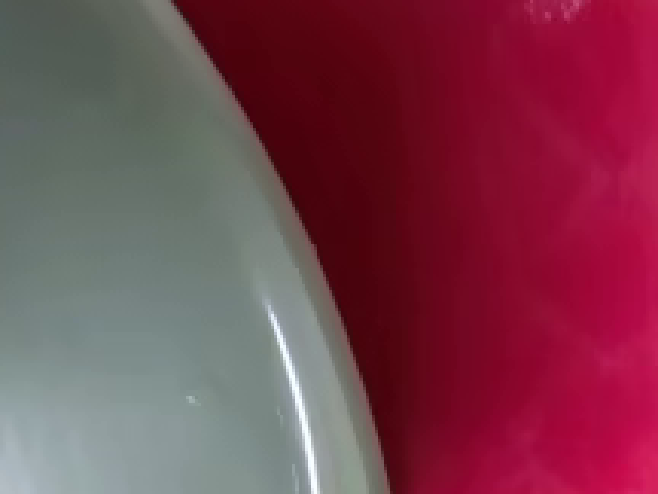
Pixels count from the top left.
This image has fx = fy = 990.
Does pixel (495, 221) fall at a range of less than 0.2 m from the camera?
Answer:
Yes
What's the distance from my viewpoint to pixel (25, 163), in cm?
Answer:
10.6
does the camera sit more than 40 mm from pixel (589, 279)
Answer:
Yes
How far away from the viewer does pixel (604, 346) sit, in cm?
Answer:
9.5
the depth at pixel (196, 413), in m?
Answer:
0.108
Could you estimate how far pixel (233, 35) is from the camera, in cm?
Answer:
9.9
